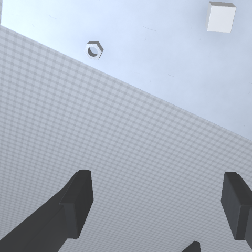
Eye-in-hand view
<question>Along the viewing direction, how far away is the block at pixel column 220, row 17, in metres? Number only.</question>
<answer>0.32</answer>
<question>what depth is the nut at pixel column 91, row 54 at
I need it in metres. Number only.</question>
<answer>0.41</answer>
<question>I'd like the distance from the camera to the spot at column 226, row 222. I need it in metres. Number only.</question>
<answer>1.74</answer>
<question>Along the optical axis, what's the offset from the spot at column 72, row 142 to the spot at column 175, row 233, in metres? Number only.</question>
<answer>0.43</answer>
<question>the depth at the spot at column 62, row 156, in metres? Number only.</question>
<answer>1.57</answer>
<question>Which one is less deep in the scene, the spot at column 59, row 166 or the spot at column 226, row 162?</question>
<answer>spot at column 226, row 162</answer>
